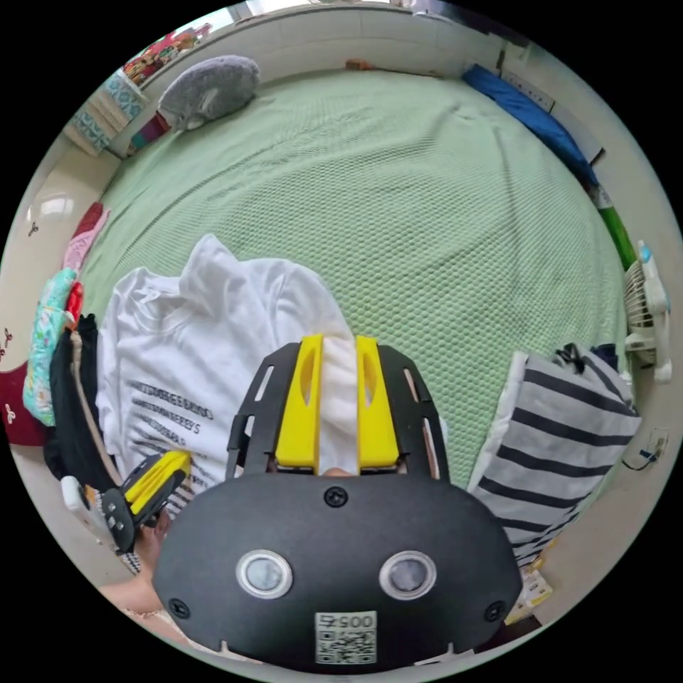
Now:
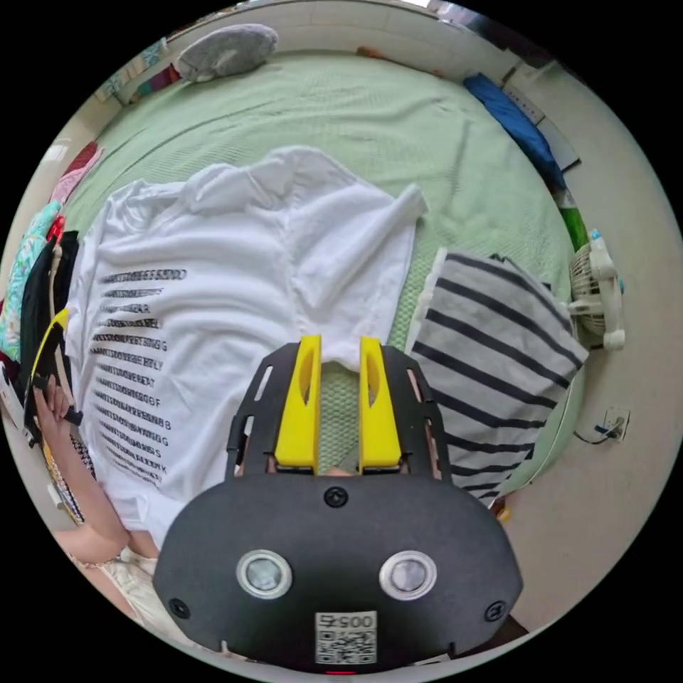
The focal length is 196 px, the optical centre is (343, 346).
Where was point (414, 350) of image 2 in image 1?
[481, 485]
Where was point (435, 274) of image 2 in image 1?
[511, 394]
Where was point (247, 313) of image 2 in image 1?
hidden
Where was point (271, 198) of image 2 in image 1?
[297, 305]
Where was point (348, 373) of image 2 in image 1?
hidden
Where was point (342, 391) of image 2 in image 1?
hidden
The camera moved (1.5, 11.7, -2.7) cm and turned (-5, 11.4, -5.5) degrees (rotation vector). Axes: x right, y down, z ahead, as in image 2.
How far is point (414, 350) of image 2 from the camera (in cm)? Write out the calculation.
In image 1: (481, 485)
Lens distortion: too large to triangulate
Depth ≈ 18.1 cm
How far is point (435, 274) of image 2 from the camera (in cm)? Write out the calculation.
In image 1: (511, 394)
Lens distortion: too large to triangulate
Depth ≈ 18.6 cm
